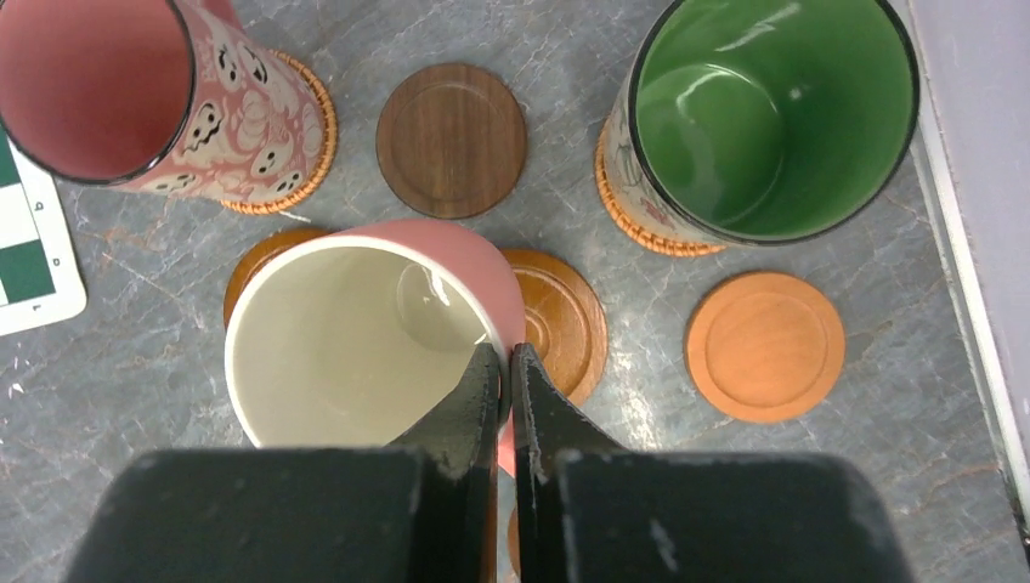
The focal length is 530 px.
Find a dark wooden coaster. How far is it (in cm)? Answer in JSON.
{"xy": [452, 124], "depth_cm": 30.6}
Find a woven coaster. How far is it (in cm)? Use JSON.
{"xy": [284, 201], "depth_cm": 31.8}
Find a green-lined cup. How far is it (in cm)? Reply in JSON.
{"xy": [763, 120], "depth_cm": 28.0}
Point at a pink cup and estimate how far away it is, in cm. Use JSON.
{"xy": [366, 312], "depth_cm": 20.0}
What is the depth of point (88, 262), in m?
0.342
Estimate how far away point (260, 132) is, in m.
0.242
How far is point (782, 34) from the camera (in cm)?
22.6
